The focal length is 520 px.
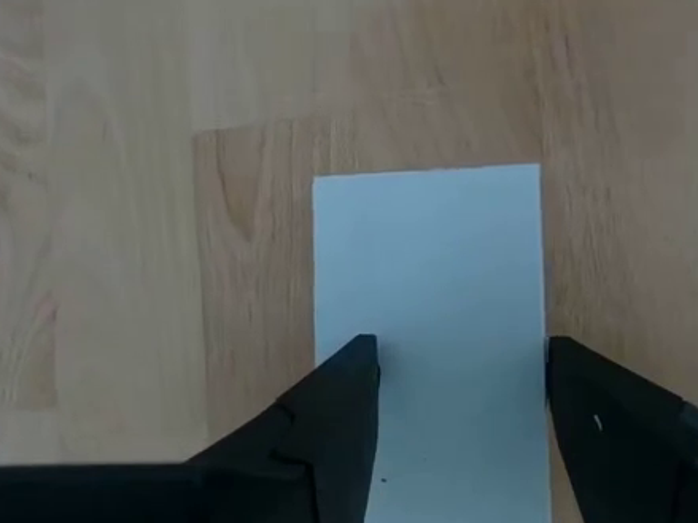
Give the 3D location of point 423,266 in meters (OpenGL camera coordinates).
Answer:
(0.018, -0.001, -0.119)

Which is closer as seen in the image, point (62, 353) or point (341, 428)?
point (341, 428)

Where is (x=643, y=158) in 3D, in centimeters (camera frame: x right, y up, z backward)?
(6.9, 2.4, -11.4)

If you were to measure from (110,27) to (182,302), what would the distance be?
8.2cm

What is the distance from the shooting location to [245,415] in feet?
0.44

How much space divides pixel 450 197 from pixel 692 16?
0.07 meters

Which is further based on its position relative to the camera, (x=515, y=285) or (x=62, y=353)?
(x=62, y=353)

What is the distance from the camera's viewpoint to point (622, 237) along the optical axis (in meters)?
0.11

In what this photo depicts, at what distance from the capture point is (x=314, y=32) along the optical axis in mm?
137

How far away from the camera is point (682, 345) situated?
10.9cm

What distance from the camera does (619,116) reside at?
0.12 m

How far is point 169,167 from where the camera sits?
14.6cm

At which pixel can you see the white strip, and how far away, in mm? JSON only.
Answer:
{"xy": [430, 267], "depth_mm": 118}

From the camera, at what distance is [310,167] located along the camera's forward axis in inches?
5.29

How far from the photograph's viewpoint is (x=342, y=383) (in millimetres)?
80

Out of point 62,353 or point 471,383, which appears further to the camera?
point 62,353

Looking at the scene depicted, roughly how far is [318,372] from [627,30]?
0.11m

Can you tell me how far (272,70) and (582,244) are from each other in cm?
9.1
